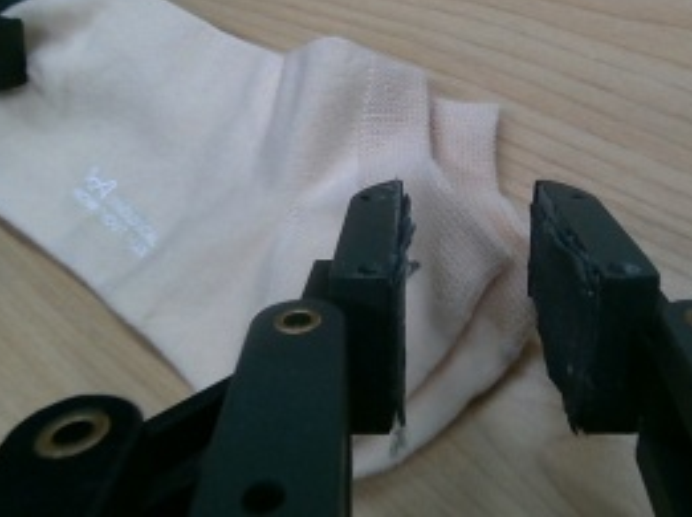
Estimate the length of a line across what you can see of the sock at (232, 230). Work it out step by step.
Real size ≈ 8.3 cm
Edges: (164, 356), (339, 38)
Size in pixels = sqrt((339 - 164)^2 + (356 - 38)^2) = 363 px
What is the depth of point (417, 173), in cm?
11.9
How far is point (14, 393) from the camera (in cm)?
14.3
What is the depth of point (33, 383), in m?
0.14
